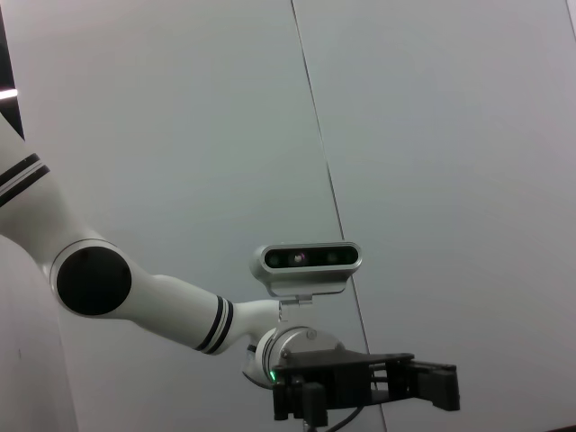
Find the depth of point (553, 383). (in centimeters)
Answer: 74.1 cm or so.
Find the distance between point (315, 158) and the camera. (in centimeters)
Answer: It's about 75.4 cm away.
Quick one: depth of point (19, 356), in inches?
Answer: It's 74.8 in away.
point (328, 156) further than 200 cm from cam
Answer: No
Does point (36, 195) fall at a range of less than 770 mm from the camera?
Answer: Yes
